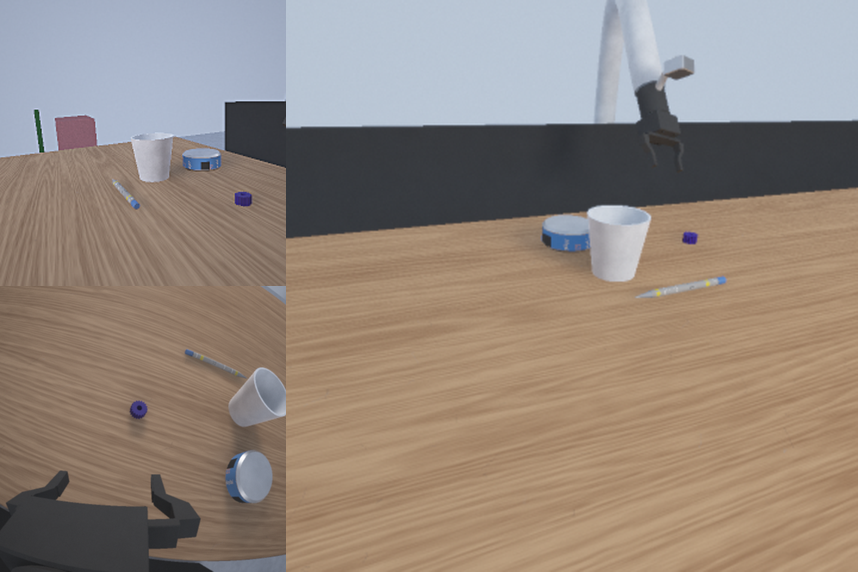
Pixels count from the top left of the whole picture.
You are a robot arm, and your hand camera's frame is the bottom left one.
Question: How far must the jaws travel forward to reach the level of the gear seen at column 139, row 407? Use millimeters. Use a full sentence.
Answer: Moving straight along its axis, the tool tip reaches the level of the gear seen at column 139, row 407 after 140 millimeters.

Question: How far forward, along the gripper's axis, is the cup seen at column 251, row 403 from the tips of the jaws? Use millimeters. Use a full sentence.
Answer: Depth-wise, along the approach, the cup seen at column 251, row 403 lies in front of the fingers by 123 millimeters.

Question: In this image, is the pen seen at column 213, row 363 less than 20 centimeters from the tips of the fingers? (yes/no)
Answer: no

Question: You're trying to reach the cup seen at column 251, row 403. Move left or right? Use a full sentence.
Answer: Relative to the gripper, the cup seen at column 251, row 403 is on the right.

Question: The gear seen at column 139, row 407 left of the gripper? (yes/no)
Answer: no

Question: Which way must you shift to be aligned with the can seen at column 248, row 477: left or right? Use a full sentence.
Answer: The lateral correction needed for the can seen at column 248, row 477 is to the right.

